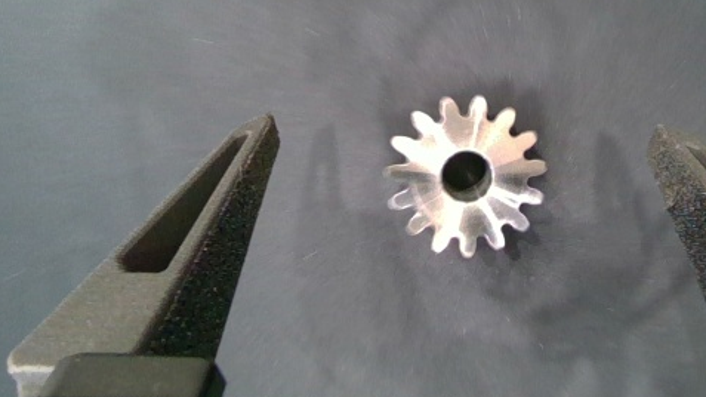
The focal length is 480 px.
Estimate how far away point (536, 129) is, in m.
0.18
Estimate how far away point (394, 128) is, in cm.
17.9
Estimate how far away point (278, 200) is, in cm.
18.3
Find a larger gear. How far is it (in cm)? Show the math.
Location: (466, 174)
Edges: (397, 180), (539, 173)
Size in pixels = sqrt((539 - 397)^2 + (180 - 173)^2) = 142 px
True size: about 4.4 cm
Distance = focal length * true size / size in pixels = 480 * 4.4 / 142 = 14.9 cm
